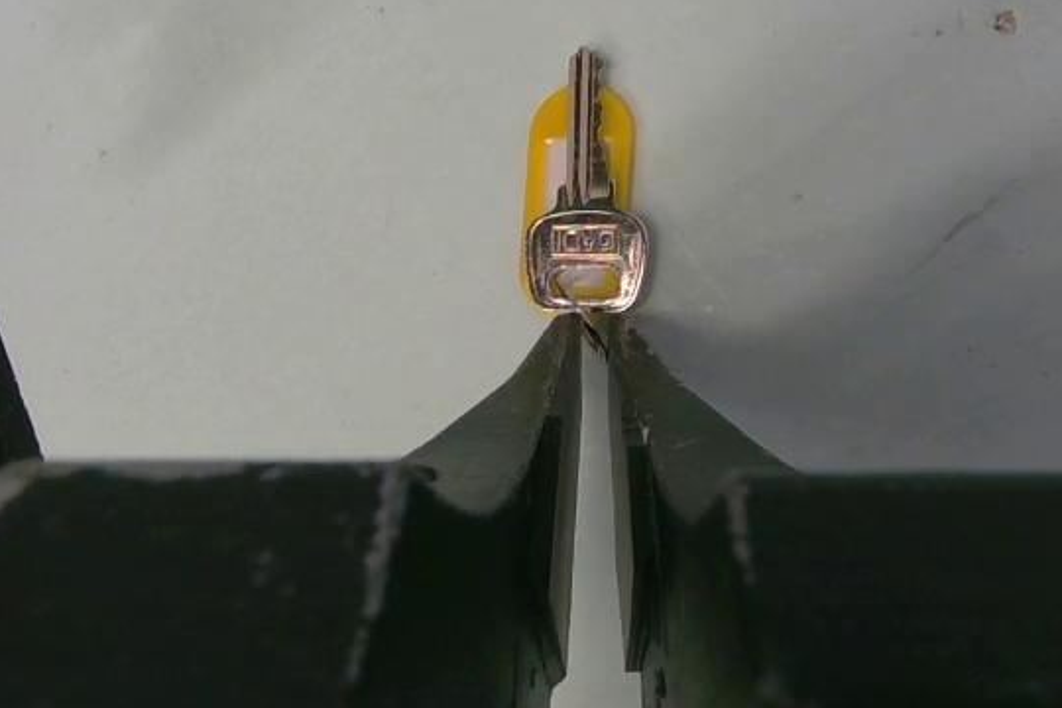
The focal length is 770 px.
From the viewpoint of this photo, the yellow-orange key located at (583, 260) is 15 centimeters away.
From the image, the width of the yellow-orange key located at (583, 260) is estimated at 2 centimeters.
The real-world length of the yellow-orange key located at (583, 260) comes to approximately 5 centimeters.
